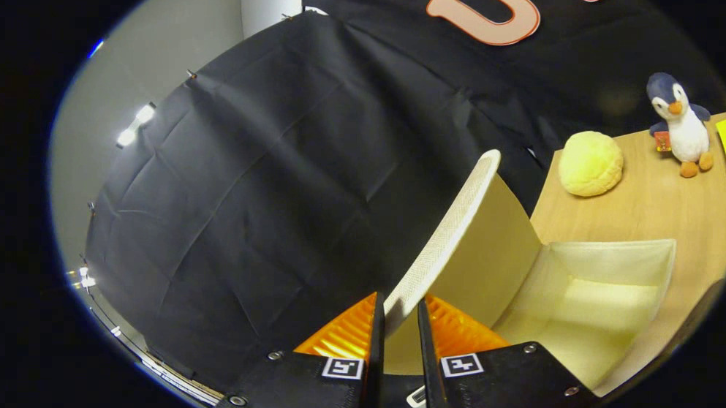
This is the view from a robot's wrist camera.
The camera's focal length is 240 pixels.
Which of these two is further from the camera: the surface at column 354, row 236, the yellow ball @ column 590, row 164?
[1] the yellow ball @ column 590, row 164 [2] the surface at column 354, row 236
[2] the surface at column 354, row 236
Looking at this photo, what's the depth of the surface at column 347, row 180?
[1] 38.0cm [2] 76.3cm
[2] 76.3cm
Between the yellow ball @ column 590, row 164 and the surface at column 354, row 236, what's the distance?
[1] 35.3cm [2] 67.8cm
[2] 67.8cm
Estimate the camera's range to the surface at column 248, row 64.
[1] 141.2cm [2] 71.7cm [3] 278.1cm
[2] 71.7cm
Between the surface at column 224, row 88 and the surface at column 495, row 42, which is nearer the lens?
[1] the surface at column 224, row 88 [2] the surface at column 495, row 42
[2] the surface at column 495, row 42
